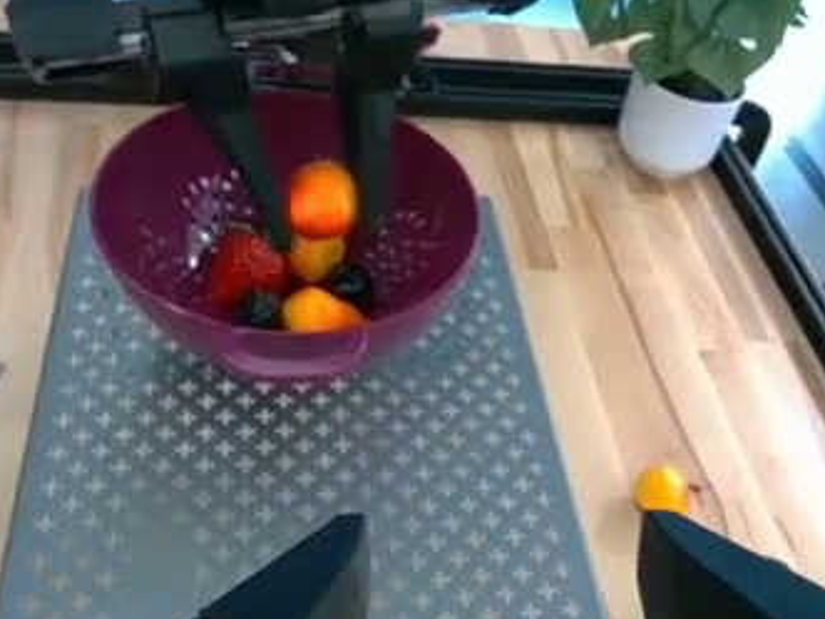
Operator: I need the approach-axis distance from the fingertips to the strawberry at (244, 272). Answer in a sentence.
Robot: It's 25.0 centimetres.
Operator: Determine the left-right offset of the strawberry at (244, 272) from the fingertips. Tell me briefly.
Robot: Probably 9.7 centimetres left.
